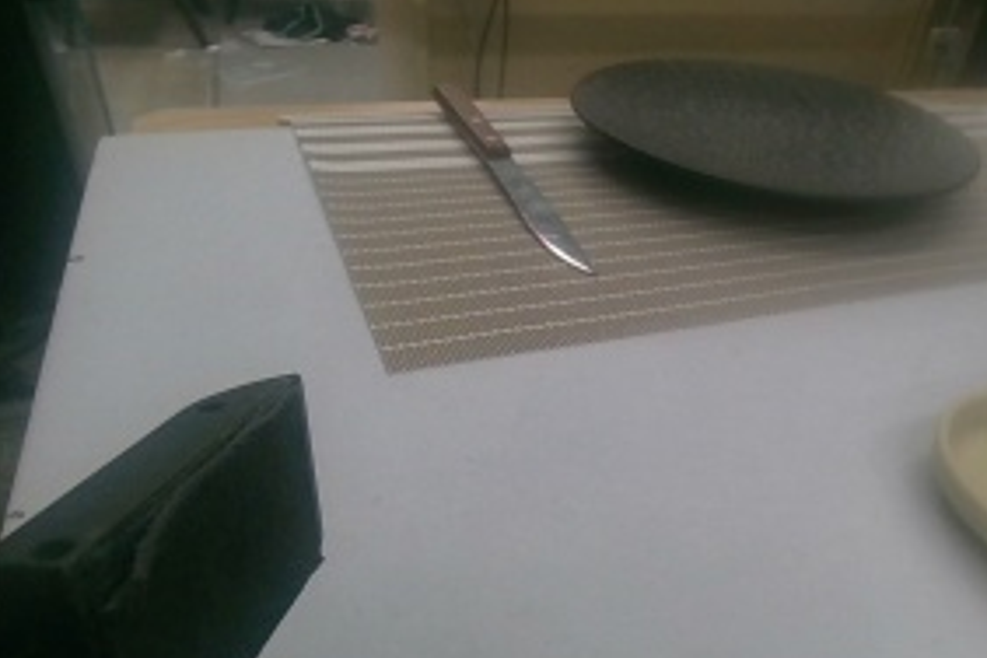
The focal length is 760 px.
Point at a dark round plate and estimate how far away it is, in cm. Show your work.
Location: (792, 134)
Opposite edges: (576, 90), (977, 170)
Apparent size = sqrt((977 - 576)^2 + (170 - 90)^2) = 409 px
Physical size: about 20.5 cm
Distance = focal length * physical size / apparent size = 760 * 20.5 / 409 = 38.1 cm
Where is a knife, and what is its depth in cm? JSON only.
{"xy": [533, 208], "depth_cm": 31.9}
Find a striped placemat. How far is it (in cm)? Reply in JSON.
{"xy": [708, 253], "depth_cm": 30.6}
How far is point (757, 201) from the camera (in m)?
0.356
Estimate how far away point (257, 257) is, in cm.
26.5
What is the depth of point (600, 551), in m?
0.177
